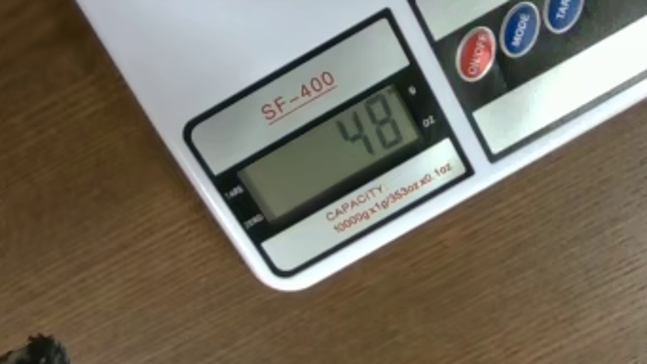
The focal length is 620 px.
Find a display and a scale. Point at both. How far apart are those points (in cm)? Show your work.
Display: pixel (367, 129), depth ≈ 18.0 cm
Scale: pixel (384, 21), depth ≈ 17.2 cm
Gap in the image plane ≈ 3.0 cm
Depth gap = 18.0 - 17.2 = 0.8 cm
Total distance = √(gap in the image plane² + depth gap²) = √(3.0² + 0.8²) = 3.1 cm
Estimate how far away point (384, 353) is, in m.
0.21
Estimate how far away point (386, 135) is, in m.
0.18
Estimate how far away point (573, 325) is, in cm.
21.4
